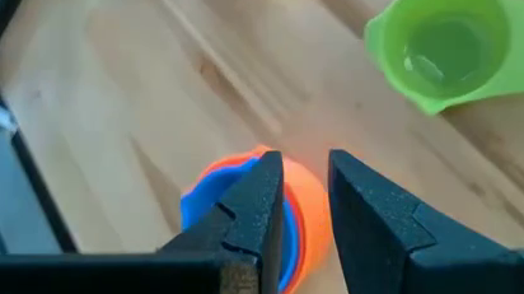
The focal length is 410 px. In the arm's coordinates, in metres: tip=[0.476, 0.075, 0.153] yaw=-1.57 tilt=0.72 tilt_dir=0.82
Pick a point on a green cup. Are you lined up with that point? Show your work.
Green cup: at (443, 38)
Where the gripper would land, going straight down: (433, 154)
Gap right in the image ≈ 0.009 m
Gap up in the image ≈ 0.066 m
Image right, in the arm's axes = (cos(yaw), sin(yaw)) = (cos(-1.57), sin(-1.57)) = (0.001, -1.000)
Image up, in the arm's axes = (-sin(yaw), cos(yaw)) = (1.000, 0.001)
Move = gap right · image right + gap up · image up = 0.009 · (0.001, -1.000) + 0.066 · (1.000, 0.001) = (0.066, -0.009) m
Goal = tip + move = (0.476, 0.075) + (0.066, -0.009) = (0.542, 0.066) m
Length of the move = √(0.066² + (-0.009)²) = 0.067 m
Lined up (within 0.02 m)? 0.067 ≥ 0.02, so no
